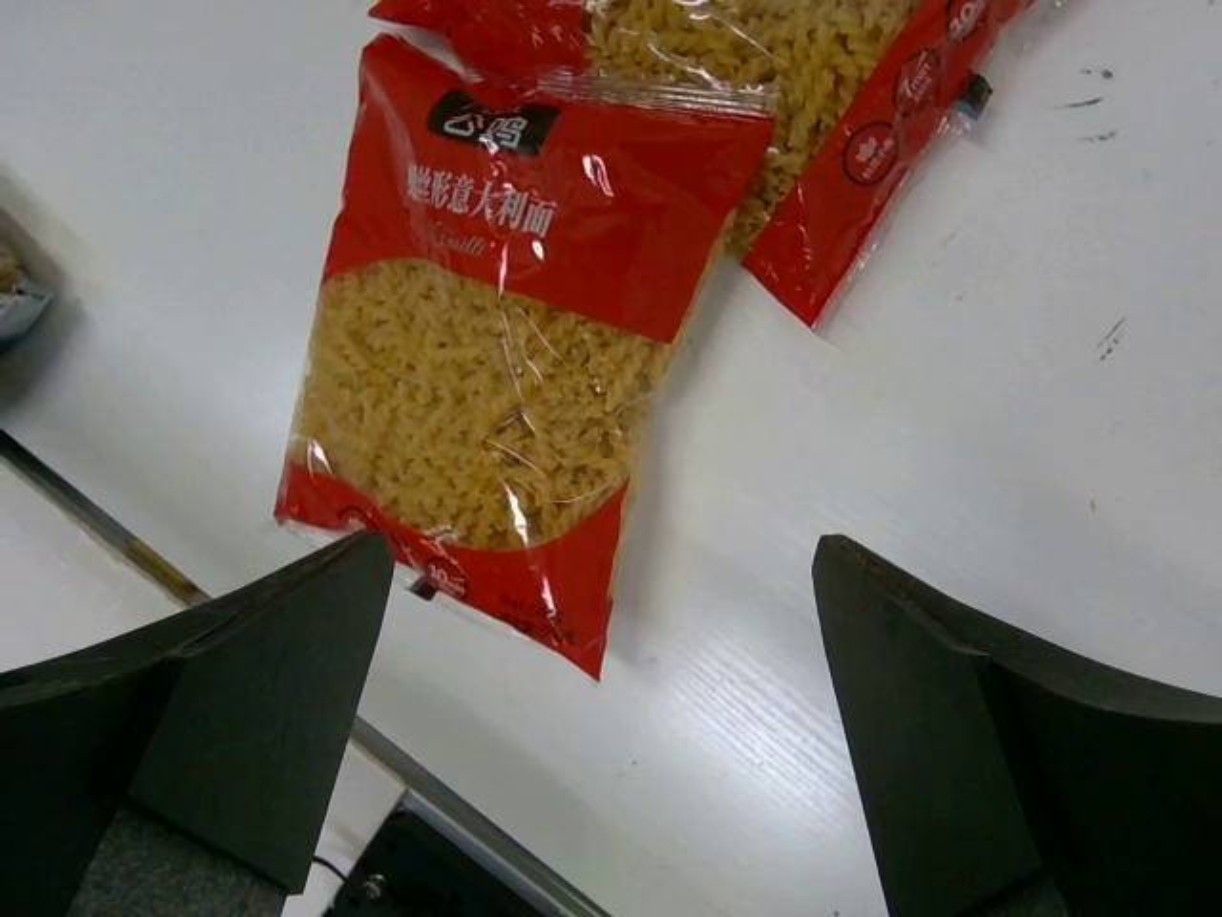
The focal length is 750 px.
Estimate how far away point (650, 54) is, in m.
0.269
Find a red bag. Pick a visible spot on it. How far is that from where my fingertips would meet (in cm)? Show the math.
Where the fingertips would meet: at (598, 549), depth ~ 14.9 cm
Red bag: at (527, 230), depth ~ 26.6 cm
Ahead = object depth - fingertip depth = 26.6 - 14.9 = 11.7 cm
Right of the fingertips ~ -3.0 cm
Down from the fingertips ~ -9.8 cm
Straight-line distance = sqrt(ahead**2 + right**2 + down**2) = sqrt(11.7**2 + (-3.0)**2 + (-9.8)**2) = 15.6 cm
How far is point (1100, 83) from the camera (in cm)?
27.4
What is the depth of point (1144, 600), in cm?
29.2
